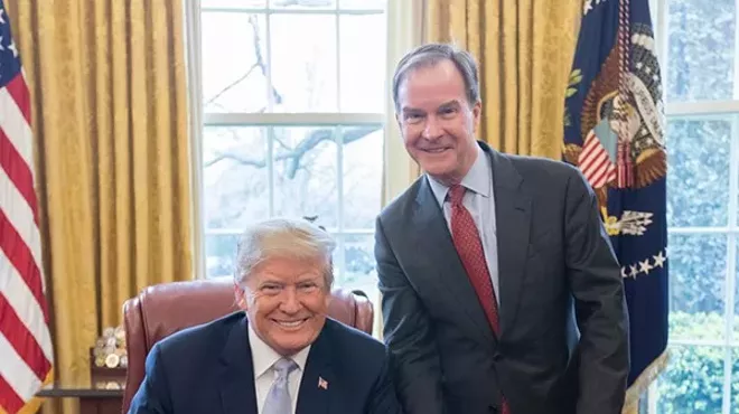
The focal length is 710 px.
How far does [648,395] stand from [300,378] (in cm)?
181

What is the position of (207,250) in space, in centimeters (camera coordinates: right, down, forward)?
(-65, 17, 285)

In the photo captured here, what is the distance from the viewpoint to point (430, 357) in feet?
5.24

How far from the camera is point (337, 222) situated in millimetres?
2881

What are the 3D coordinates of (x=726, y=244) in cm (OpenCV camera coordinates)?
(140, 15, 279)

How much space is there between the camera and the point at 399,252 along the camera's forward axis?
62.8 inches

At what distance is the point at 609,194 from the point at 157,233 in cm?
155

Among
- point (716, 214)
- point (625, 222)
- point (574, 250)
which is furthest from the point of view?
point (716, 214)

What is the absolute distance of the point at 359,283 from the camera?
291 cm

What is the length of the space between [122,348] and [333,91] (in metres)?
1.24

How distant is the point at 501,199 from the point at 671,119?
1523mm

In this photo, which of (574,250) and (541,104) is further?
(541,104)

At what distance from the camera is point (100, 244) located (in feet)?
8.09

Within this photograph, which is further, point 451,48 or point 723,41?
point 723,41

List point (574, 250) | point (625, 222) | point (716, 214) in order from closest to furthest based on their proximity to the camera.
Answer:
point (574, 250)
point (625, 222)
point (716, 214)

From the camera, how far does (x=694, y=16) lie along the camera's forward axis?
2746 millimetres

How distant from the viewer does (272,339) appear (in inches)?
58.8

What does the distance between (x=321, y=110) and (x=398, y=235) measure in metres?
1.31

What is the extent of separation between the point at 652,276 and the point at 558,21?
0.92 m

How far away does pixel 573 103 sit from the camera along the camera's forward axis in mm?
2338

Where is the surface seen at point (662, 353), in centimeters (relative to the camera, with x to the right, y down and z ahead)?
(99, 49, 239)

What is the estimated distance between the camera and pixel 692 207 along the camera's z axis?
281 centimetres
